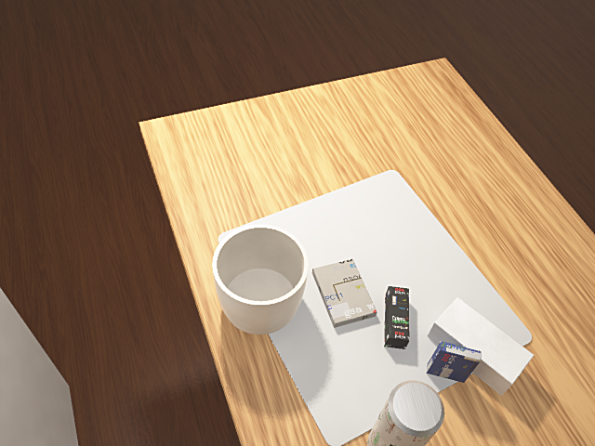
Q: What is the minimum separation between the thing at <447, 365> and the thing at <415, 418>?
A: 7 cm.
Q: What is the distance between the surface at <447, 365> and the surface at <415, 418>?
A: 15 cm.
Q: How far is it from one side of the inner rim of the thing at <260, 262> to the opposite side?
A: 10 cm.
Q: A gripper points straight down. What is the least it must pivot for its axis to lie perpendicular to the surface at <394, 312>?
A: 0 degrees.
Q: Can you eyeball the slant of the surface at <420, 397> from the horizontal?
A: 0 degrees.
